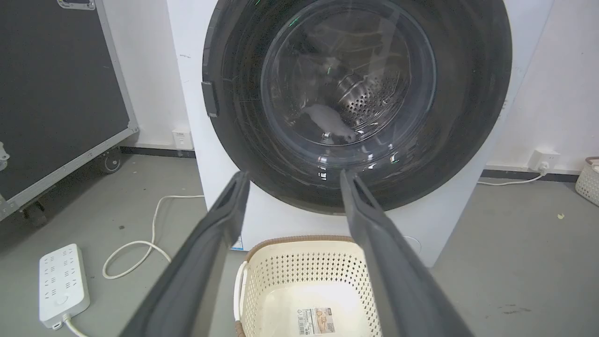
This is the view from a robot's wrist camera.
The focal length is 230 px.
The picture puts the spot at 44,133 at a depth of 70.7 centimetres.
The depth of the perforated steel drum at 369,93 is 45.1 centimetres.
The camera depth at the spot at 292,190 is 48.7 centimetres.
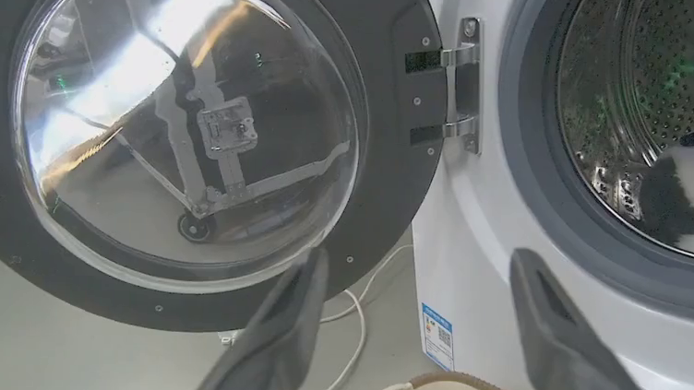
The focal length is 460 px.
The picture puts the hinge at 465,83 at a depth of 47.3 centimetres.
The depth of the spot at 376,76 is 44.3 centimetres.
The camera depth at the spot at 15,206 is 43.5 centimetres.
